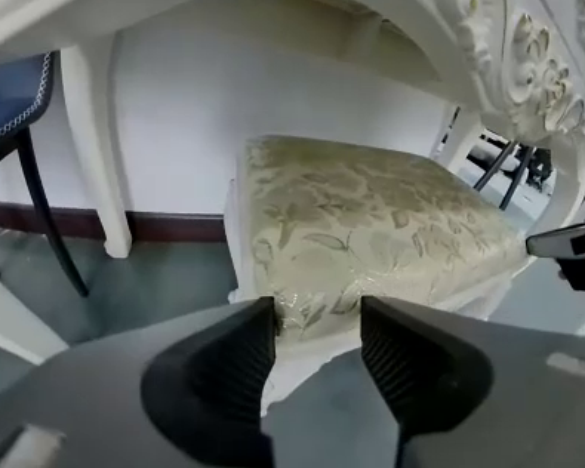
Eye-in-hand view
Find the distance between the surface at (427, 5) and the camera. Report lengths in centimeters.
approx. 4.7 cm

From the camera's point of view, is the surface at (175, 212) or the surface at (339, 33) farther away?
the surface at (175, 212)

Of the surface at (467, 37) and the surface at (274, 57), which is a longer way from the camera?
the surface at (274, 57)

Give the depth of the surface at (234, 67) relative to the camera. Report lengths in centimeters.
approx. 35.7 cm

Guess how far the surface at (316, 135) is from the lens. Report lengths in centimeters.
approx. 50.2 cm

